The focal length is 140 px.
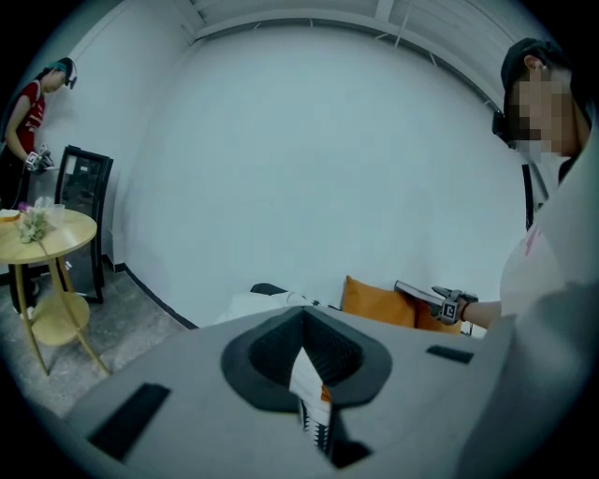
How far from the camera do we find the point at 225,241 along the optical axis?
679 millimetres

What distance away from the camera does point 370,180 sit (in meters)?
0.578

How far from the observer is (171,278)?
0.759m

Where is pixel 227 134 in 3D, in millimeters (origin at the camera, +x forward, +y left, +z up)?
(620, 384, 558)

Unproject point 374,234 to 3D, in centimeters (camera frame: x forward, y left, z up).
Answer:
(59.7, -34.3, 1.3)

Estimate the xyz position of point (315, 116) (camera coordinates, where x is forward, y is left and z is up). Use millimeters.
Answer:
(572, -83, 596)

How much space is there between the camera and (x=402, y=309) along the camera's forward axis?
511 millimetres

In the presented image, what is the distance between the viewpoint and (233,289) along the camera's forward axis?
0.703 m

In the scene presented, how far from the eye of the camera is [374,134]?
21.70 inches

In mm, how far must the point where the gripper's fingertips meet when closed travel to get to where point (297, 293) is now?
590

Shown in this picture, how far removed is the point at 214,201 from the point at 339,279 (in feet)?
2.403

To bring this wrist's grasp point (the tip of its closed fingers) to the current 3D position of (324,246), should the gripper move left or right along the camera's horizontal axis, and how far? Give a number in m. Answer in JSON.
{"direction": "right", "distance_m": 0.105}

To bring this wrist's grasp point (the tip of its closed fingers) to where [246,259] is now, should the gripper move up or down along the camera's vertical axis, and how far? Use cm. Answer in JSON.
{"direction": "down", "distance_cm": 5.7}

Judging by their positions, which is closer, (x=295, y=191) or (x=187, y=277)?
(x=295, y=191)

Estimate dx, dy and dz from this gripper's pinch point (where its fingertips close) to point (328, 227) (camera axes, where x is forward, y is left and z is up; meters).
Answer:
(0.507, -0.120, 0.096)

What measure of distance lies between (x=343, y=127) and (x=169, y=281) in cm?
140.9

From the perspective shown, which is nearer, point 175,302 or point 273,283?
point 273,283

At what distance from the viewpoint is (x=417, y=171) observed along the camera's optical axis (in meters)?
0.542

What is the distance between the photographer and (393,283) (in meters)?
0.605

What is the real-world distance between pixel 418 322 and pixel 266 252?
0.787m

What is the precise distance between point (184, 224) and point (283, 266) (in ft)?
2.069

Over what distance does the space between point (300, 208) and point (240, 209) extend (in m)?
0.296

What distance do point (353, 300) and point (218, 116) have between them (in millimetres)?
1181

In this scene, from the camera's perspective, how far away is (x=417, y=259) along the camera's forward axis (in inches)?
22.86

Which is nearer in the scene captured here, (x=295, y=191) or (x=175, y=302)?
(x=295, y=191)
